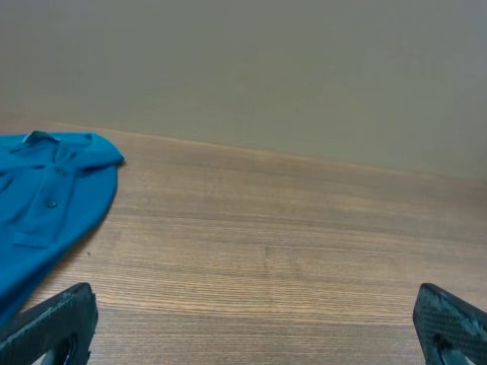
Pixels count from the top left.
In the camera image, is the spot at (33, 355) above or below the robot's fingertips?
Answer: In the camera image, the spot at (33, 355) is below the robot's fingertips.
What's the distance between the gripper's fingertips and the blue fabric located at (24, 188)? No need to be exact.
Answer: Close to 380mm.
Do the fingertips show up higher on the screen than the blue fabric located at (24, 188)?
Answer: No.
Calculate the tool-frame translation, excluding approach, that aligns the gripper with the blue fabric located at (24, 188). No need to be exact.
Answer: You'd move 264mm to the left and 95mm down.
